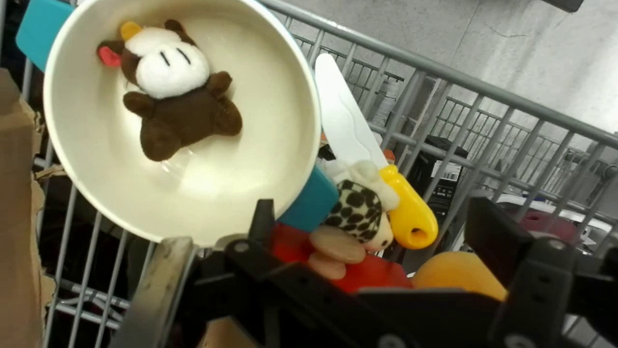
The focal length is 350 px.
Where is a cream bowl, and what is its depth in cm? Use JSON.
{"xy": [271, 159], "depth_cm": 21.1}
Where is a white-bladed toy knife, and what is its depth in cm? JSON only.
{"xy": [345, 108], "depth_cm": 21.1}
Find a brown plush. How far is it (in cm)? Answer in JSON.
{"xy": [188, 118], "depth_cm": 18.7}
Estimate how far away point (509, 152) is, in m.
0.837
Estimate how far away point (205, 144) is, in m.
0.220
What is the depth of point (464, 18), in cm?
85.9
